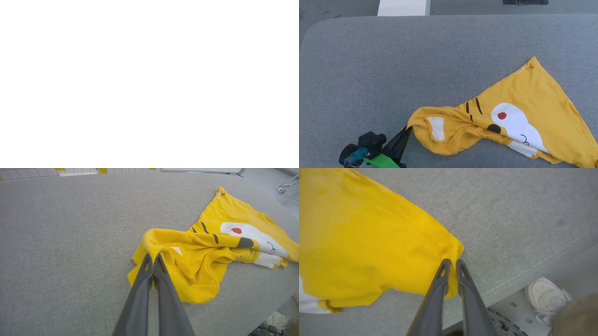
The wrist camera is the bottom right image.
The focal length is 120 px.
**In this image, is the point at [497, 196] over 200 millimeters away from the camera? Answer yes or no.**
no

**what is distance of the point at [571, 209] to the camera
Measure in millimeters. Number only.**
118

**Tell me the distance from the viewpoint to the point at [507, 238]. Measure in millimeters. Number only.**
128

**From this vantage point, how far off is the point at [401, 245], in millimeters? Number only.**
126

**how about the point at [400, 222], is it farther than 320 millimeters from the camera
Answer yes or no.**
no

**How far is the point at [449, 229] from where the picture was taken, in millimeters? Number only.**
131

